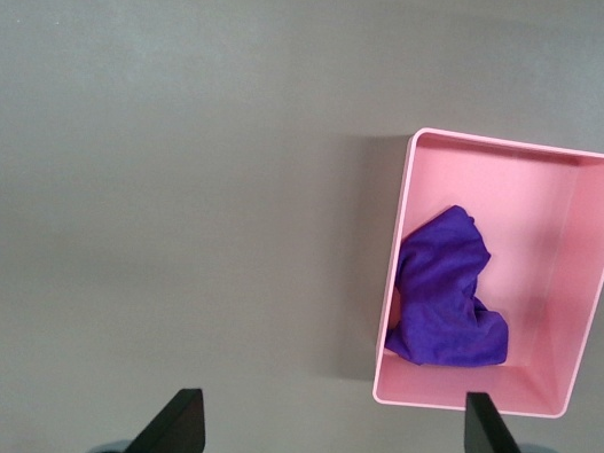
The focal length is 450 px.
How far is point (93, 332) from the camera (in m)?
0.595
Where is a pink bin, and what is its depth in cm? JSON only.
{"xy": [585, 296], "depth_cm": 52.7}
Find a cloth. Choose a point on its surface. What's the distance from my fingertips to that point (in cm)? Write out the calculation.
Where the fingertips would meet: at (339, 400), depth ≈ 16.4 cm
Cloth: at (445, 296), depth ≈ 54.8 cm
Forward = object depth - fingertip depth = 54.8 - 16.4 = 38.4 cm
Right of the fingertips ≈ 10.6 cm
Down from the fingertips ≈ 1.1 cm
Total distance = sqrt(forward^2 + right^2 + down^2) = sqrt(38.4^2 + 10.6^2 + 1.1^2) = 39.9 cm
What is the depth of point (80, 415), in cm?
62.7
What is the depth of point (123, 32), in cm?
50.0
